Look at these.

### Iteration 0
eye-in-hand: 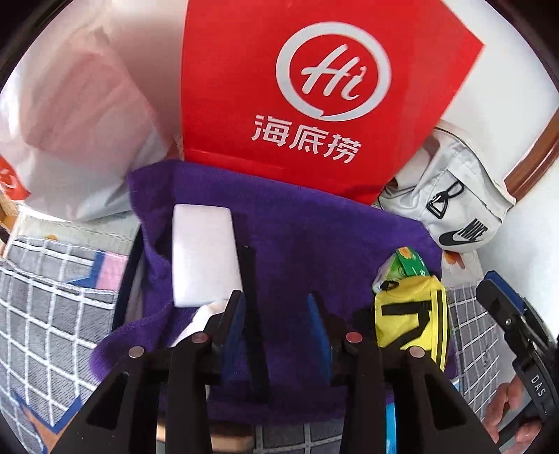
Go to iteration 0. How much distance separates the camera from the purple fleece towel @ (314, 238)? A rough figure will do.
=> 22 centimeters

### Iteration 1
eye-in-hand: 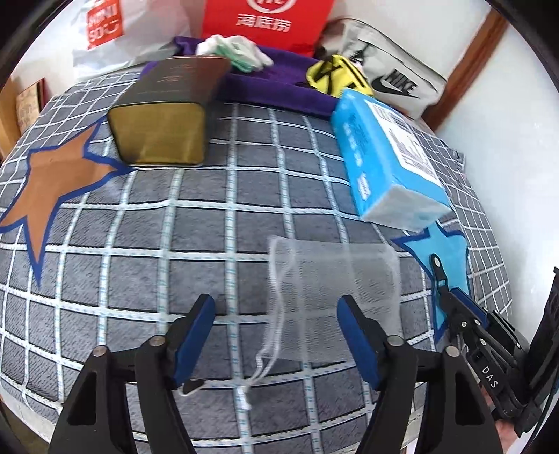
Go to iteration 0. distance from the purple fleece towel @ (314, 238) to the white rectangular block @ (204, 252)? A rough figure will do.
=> 12 centimeters
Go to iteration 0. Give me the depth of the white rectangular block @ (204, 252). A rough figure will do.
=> 15 centimeters

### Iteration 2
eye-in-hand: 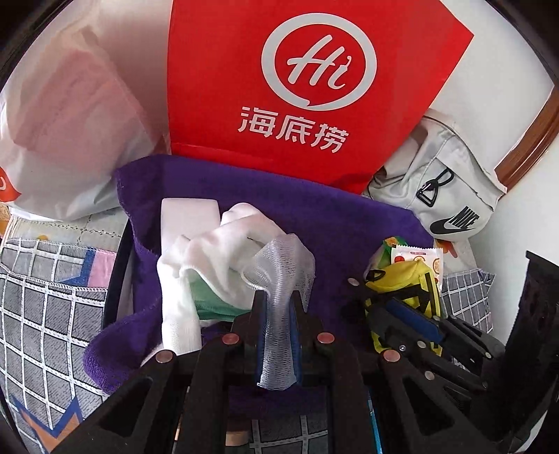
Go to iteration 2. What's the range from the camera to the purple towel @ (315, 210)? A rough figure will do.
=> 23 centimeters
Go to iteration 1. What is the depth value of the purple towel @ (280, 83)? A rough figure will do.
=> 20 centimeters
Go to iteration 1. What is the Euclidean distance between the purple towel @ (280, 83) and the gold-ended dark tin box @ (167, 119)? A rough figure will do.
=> 15 centimeters
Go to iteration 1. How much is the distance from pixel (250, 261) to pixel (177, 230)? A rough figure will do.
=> 5 centimeters
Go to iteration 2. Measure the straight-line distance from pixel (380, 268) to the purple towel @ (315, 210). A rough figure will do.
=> 9 centimeters
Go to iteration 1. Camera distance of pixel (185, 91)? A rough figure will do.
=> 11 centimeters
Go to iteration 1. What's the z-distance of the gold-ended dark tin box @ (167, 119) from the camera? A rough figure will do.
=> 11 centimeters
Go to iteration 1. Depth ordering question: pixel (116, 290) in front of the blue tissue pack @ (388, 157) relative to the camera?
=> yes
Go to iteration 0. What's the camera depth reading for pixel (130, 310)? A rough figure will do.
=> 13 centimeters
